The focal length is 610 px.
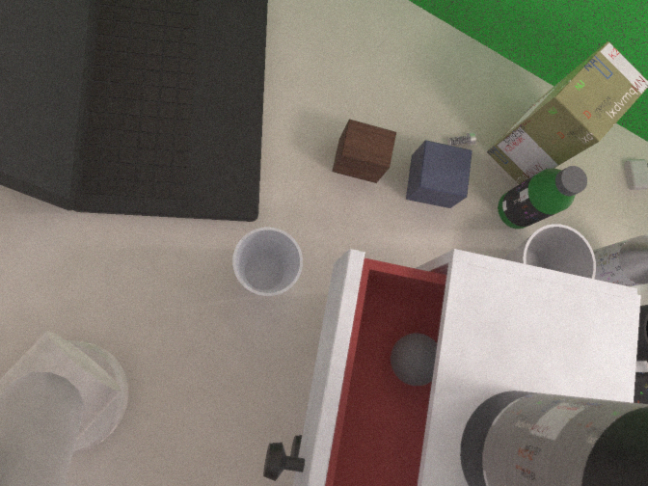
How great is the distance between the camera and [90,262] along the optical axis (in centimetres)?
68.2

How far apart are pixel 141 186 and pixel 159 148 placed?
0.162 ft

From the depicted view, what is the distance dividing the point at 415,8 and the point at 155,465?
636 millimetres

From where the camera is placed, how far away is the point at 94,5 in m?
0.725

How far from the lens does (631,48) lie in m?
0.773

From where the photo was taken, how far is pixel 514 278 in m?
0.463

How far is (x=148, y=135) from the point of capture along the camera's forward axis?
0.705m

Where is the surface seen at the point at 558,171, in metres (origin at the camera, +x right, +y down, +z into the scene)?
(0.257, -0.079, 0.661)

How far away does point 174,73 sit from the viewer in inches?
28.49

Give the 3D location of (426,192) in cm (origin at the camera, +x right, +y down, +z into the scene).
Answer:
(12.0, -5.9, 70.9)

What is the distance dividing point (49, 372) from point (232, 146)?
31.9 centimetres

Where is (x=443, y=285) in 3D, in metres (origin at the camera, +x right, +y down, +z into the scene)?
(0.095, 0.034, 0.486)

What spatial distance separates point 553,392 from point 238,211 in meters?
0.398

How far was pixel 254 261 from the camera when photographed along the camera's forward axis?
27.76 inches

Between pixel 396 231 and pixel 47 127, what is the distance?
0.398 meters

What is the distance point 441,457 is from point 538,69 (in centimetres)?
66.4

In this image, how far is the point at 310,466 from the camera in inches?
16.99

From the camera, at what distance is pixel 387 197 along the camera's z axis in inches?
29.45
